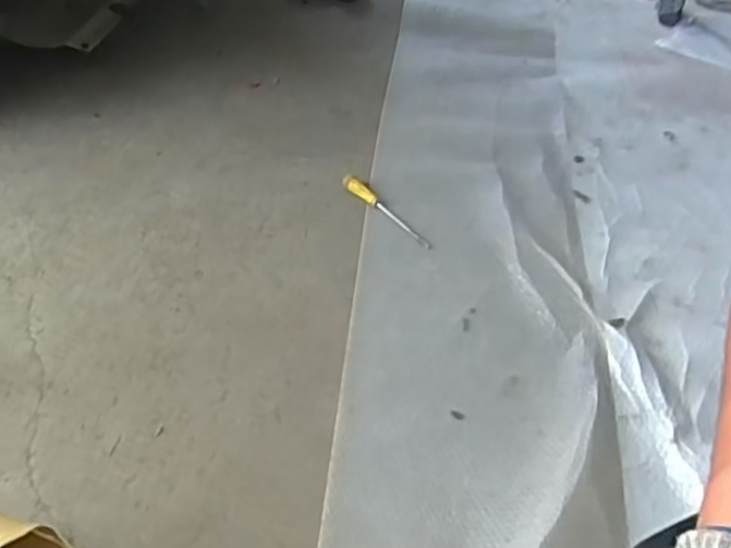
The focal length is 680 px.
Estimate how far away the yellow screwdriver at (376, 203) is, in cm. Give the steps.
Edges: (342, 178), (430, 243)
Actual size across the view ≈ 17.8 cm
Apparent size = sqrt((430 - 342)^2 + (243 - 178)^2) = 109 px
Depth = focal length * actual size / apparent size = 680 * 17.8 / 109 = 111.0 cm
